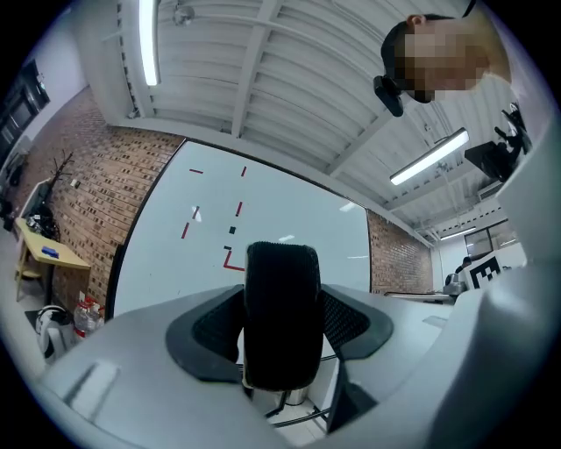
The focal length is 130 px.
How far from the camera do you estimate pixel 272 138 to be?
1740 mm

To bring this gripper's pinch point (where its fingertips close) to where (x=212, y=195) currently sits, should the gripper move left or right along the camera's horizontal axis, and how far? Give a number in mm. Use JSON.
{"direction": "left", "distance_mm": 284}

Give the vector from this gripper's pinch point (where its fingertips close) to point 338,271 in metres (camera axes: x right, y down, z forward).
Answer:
(0.281, 0.186, 0.494)

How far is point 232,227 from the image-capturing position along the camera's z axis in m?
0.491

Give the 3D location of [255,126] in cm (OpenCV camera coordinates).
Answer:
(-34.6, -133.8, 157.9)

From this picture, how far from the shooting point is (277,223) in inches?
22.28

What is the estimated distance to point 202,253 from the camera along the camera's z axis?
0.422 metres

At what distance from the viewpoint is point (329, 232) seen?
65.5 cm

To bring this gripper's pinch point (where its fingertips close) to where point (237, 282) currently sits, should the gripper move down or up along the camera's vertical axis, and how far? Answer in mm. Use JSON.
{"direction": "down", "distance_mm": 159}

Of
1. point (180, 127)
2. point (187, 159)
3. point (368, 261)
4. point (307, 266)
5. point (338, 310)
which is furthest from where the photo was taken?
point (180, 127)

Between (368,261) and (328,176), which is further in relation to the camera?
(328,176)

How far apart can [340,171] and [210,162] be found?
75.90 inches

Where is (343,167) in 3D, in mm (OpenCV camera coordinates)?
(946, -850, 1804)

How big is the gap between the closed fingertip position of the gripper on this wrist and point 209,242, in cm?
42.5

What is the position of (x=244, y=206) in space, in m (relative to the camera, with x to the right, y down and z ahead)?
(-0.151, -0.069, 0.534)

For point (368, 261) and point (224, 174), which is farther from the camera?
point (368, 261)

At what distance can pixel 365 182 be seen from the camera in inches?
86.82

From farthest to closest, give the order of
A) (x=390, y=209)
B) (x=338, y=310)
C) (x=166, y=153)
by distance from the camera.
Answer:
(x=390, y=209)
(x=166, y=153)
(x=338, y=310)

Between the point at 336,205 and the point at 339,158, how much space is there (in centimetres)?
150.4

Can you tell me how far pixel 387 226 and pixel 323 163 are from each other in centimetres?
185.5

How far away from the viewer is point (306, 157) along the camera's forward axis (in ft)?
6.513

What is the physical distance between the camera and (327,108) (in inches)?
48.10

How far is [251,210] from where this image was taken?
1.769ft

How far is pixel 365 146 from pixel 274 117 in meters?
1.227

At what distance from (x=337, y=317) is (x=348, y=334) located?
0.044ft

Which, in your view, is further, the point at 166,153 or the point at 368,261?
the point at 166,153

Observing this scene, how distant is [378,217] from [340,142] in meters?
1.584
